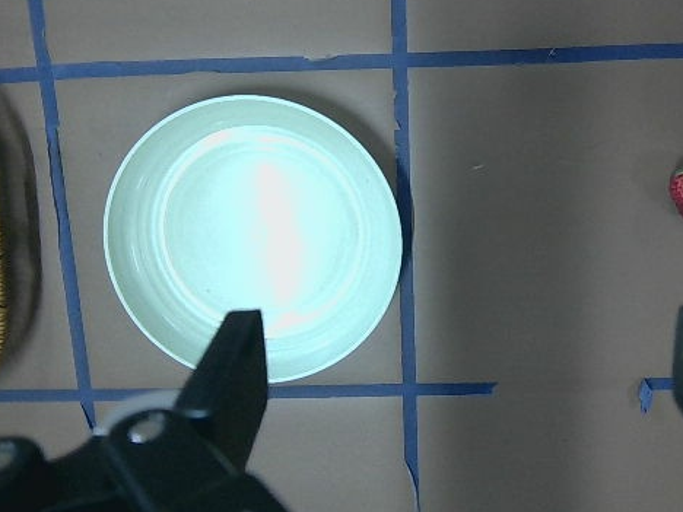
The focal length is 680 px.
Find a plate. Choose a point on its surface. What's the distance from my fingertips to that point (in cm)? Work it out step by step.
Where the fingertips would meet: pixel (468, 327), depth ≈ 15.9 cm
Plate: pixel (247, 202), depth ≈ 46.2 cm
Forward = object depth - fingertip depth = 46.2 - 15.9 = 30.3 cm
Right of the fingertips ≈ -12.8 cm
Down from the fingertips ≈ -1.2 cm
Straight-line distance = √(forward² + right² + down²) = √(30.3² + (-12.8)² + (-1.2)²) = 32.9 cm
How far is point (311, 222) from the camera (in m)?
0.464
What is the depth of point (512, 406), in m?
0.496
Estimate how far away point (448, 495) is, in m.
0.511
